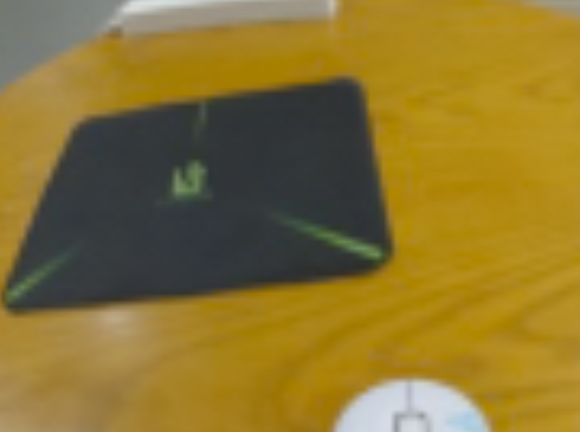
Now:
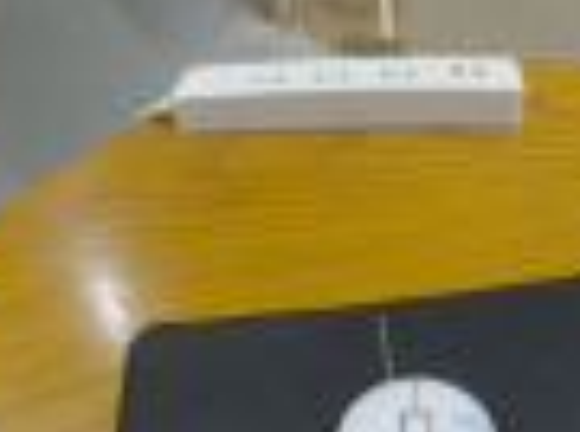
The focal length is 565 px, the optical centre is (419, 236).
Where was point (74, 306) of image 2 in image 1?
[51, 122]
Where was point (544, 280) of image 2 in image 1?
[306, 86]
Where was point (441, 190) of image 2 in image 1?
[268, 52]
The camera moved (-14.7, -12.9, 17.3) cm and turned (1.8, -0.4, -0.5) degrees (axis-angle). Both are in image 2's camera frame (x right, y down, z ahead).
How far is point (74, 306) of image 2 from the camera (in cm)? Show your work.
Match in image 1: (51, 122)
Lens distortion: too large to triangulate
Depth ≈ 25.3 cm
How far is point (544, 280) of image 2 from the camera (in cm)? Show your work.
Match in image 1: (306, 86)
Lens distortion: too large to triangulate
Depth ≈ 26.8 cm
